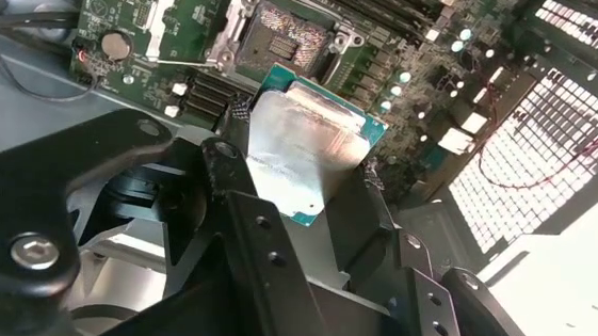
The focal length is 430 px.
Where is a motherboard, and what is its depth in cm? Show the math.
Location: (394, 16)
Edges: (73, 62), (505, 62)
Size in the image = 505 − 73 = 432 px
Actual size ≈ 32.4 cm
Distance = focal length × actual size ÷ size in the image = 430 × 32.4 ÷ 432 = 32.2 cm
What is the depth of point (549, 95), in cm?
27.4
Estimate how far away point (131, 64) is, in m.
0.324
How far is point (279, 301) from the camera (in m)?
0.068
